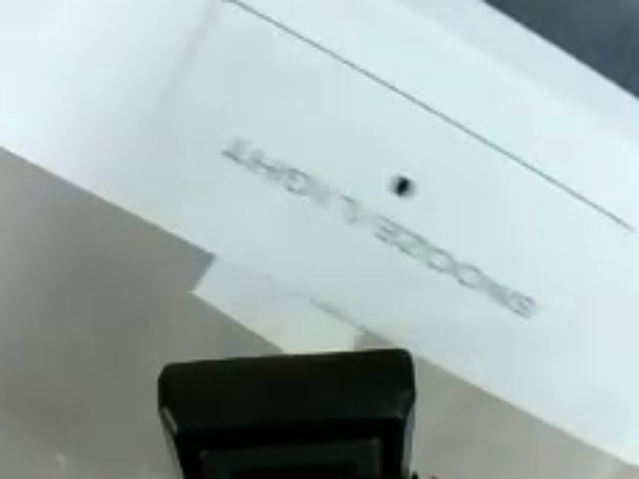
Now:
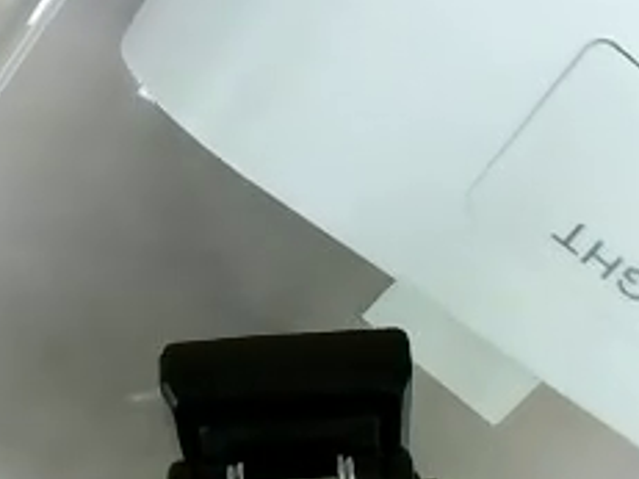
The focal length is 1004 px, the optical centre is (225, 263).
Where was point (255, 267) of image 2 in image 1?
[97, 263]
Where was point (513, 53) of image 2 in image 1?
[161, 23]
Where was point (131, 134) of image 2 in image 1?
out of view
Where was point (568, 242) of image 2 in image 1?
[238, 158]
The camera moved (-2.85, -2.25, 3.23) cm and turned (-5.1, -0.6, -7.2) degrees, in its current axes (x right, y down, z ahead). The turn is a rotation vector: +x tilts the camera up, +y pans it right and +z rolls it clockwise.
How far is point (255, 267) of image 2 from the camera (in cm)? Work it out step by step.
In image 1: (97, 263)
Lens distortion: small
With the camera's turn undone = (97, 263) rotated by (5.1, 0.6, 7.2) degrees = (114, 158)
Parallax in x = 114 - 255 = -141 px
Pixels from centre = 114 - 225 = -111 px
Depth = (focal length × move right - pixels from centre × move ahead) / parallax = (1004 × (-2.85) - (-111) × 3.23) / (-141) = (-2861.4 - (-358.53)) / (-141) = -2502.87 / (-141) = 17.8 cm
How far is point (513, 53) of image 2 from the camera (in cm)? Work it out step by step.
In image 1: (161, 23)
Lens distortion: too large to triangulate
Estimated depth ≈ 8.8 cm
